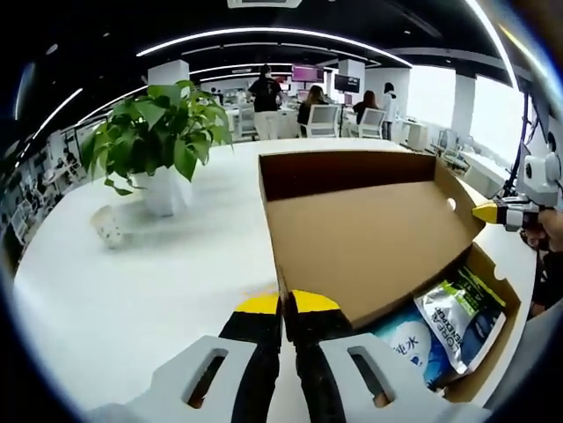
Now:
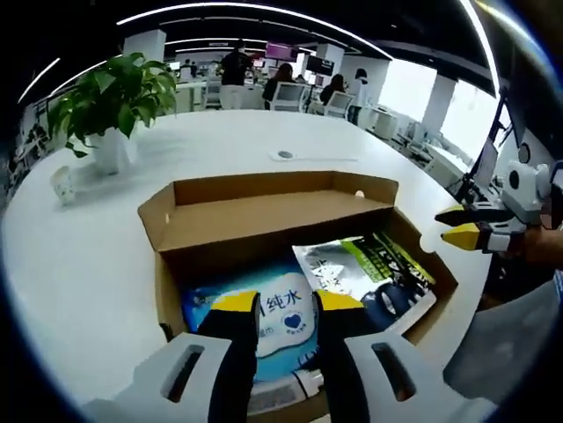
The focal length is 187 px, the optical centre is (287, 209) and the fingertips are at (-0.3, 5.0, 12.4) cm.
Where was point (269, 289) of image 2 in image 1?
[393, 340]
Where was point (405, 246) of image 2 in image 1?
[482, 276]
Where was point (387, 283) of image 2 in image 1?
[477, 314]
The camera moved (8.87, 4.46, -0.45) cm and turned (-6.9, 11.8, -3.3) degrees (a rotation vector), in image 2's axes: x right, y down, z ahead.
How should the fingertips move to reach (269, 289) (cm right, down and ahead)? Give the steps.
Same point in image 1: (393, 340)
Lens distortion: too large to triangulate
Depth by eye ≈ 17.2 cm
Right of the camera ≈ -1.8 cm
Down from the camera ≈ 7.9 cm
From the fingertips = (right, down, depth) - fingertips = (-1.8, 7.9, 17.2) - (-0.3, 5.0, 12.4) = (-1.5, 2.9, 4.8) cm
Between the fingers? no
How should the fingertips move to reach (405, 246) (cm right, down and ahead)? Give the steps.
Same point in image 1: (482, 276)
Lens distortion: too large to triangulate
Depth by eye ≈ 21.7 cm
Right of the camera ≈ 16.4 cm
Down from the camera ≈ 5.0 cm
From the fingertips = (right, down, depth) - fingertips = (16.4, 5.0, 21.7) - (-0.3, 5.0, 12.4) = (16.7, 0.0, 9.3) cm
Between the fingers? no
